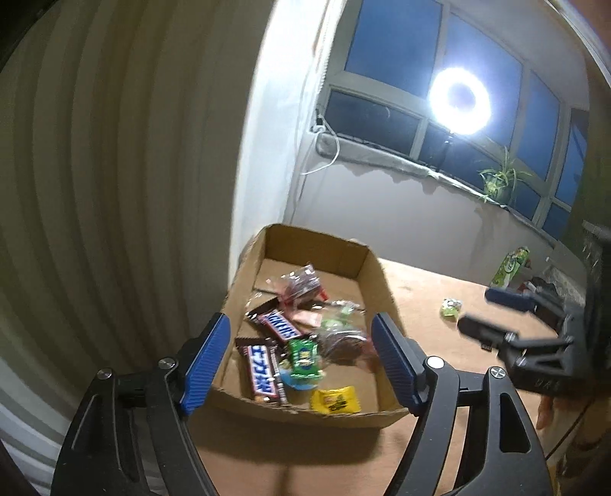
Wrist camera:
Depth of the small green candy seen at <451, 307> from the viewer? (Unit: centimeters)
It's roughly 33.9 centimetres from the lens.
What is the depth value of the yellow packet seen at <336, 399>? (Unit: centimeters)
Looks like 18.0 centimetres.
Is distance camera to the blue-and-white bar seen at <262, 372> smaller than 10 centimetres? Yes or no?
no
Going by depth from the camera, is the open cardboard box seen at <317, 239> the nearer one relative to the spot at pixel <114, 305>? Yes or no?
no
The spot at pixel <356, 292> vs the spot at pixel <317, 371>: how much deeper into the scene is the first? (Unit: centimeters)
About 15.2 centimetres further away.
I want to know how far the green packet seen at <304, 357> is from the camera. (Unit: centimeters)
Somewhere near 19.8 centimetres.
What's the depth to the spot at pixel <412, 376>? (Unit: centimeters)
The camera is 6.8 centimetres from the spot at pixel <412, 376>.
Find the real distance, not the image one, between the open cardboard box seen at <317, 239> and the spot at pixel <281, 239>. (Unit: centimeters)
It comes to 5.4 centimetres.
